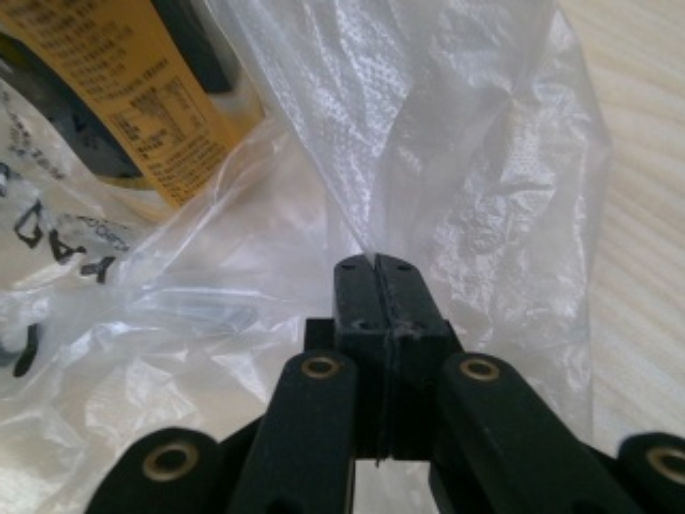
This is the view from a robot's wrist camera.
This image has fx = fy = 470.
The depth of the spot at column 538, row 138 is 164 millimetres.
The camera depth at the spot at column 3, row 341 is 146 millimetres.
The camera depth at the spot at column 13, row 476 is 125 millimetres.
The spot at column 467, row 215 has a depth from the camera of 153 millimetres.
From the lens, the spot at column 414, row 273 is about 96 millimetres away.
The distance from the camera to the spot at column 403, row 127 comes out to 162 millimetres.
The distance from the camera to the spot at column 133, row 161 comes out to 126 millimetres.
